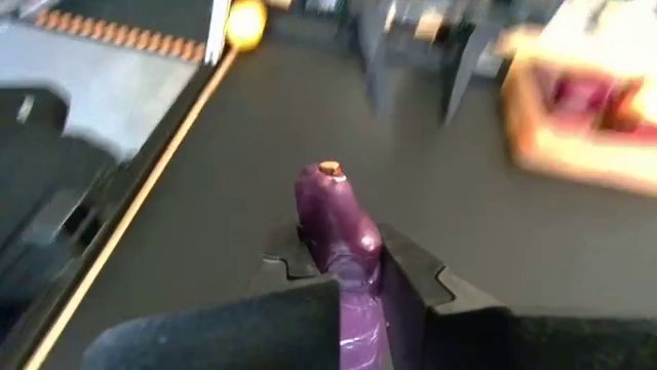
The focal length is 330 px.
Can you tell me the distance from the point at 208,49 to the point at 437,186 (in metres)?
0.40

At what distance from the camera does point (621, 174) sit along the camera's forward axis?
1.449 ft

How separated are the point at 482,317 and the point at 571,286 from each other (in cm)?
41.2

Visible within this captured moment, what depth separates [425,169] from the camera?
439 millimetres

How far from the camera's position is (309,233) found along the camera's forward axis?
0.312ft

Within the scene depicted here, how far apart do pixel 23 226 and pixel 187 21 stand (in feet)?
1.32

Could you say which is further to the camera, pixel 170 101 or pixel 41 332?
pixel 170 101

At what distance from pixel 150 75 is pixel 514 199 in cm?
53.4

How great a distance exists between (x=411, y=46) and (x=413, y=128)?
199 mm

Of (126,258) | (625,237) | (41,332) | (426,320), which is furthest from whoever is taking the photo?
(625,237)

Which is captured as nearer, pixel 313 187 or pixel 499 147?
pixel 313 187

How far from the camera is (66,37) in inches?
20.18

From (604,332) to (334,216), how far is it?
0.06 meters

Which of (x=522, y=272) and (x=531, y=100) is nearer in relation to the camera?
(x=522, y=272)

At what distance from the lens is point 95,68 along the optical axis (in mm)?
481

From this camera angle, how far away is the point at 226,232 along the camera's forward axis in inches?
14.00

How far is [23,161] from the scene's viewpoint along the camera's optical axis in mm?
385

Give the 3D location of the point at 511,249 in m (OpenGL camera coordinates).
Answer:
(0.211, -0.073, -0.382)

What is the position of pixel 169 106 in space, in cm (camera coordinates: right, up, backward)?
(-21.6, 10.8, -45.3)

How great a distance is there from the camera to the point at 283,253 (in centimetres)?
8.3

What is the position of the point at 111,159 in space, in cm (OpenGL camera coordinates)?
(-25.5, 3.0, -38.8)

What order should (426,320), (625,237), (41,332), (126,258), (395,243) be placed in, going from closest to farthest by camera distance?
(426,320)
(395,243)
(41,332)
(126,258)
(625,237)

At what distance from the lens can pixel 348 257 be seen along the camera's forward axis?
0.09 m
